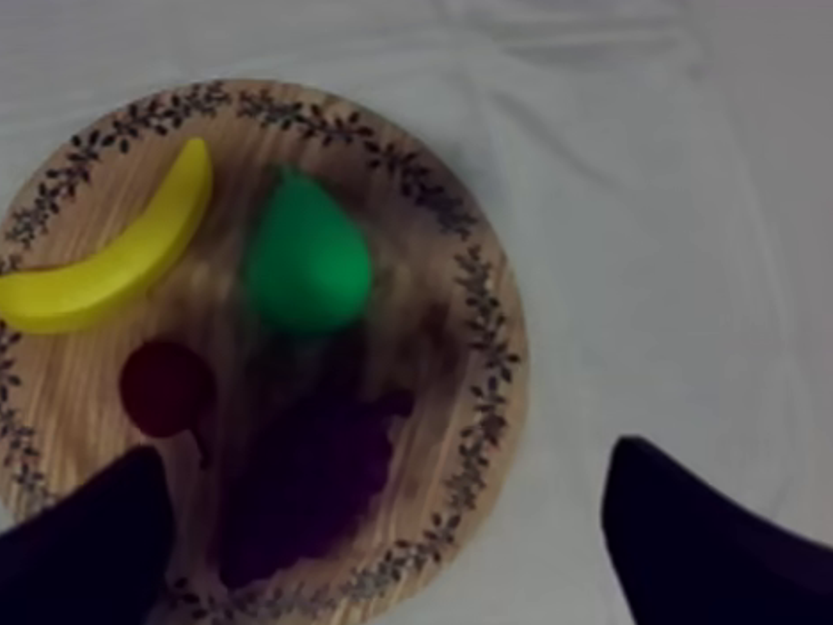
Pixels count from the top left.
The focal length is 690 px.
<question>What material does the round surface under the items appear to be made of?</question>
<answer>Wood</answer>
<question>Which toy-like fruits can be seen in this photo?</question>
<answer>Banana, pear, grapes and a round red fruit</answer>
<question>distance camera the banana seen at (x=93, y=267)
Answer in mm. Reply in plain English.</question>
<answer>It's roughly 306 mm from the lens.</answer>
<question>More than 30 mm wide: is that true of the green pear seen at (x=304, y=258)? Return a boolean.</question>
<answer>true</answer>
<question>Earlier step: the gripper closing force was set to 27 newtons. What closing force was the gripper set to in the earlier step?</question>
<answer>The gripper closing force was set to 27 newtons.</answer>
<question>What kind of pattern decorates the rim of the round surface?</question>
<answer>Dark leafy vine pattern</answer>
